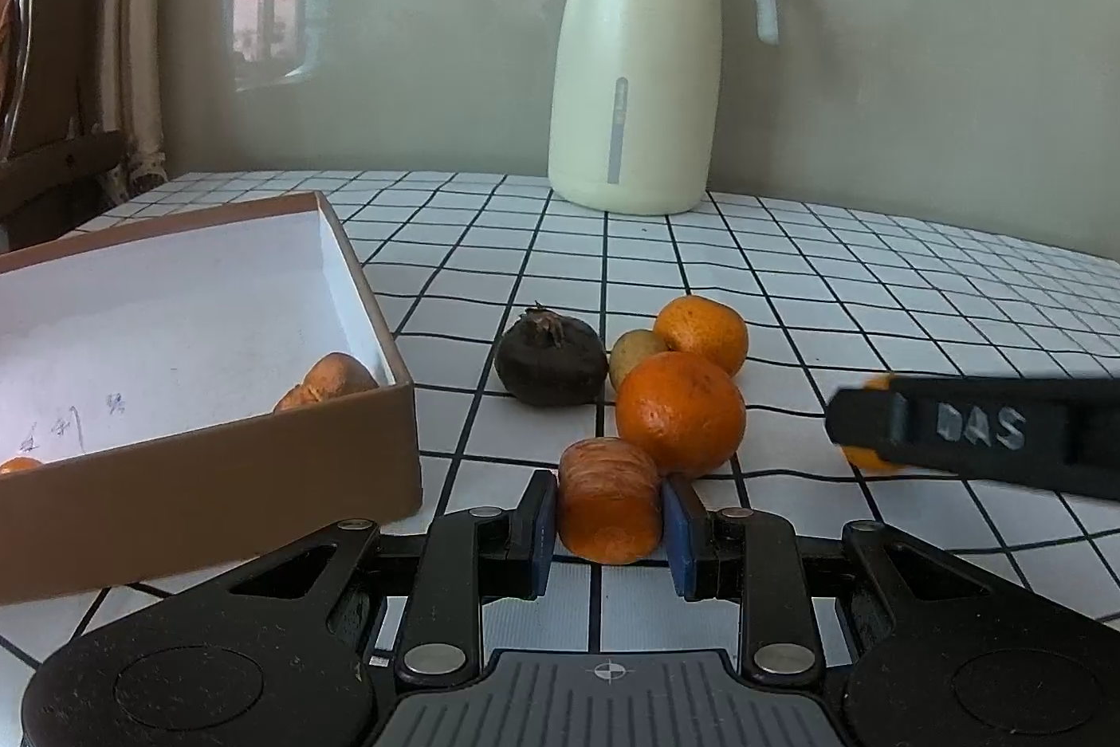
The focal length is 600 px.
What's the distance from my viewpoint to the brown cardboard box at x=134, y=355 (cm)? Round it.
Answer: About 21 cm.
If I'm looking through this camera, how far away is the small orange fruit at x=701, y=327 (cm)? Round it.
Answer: About 23 cm.
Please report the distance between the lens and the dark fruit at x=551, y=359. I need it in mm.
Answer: About 214 mm.
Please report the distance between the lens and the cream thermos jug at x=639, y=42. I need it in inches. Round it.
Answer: About 15 in.
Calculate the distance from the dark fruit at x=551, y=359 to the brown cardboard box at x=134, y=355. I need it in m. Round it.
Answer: About 0.20 m.
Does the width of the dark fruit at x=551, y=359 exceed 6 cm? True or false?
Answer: False.
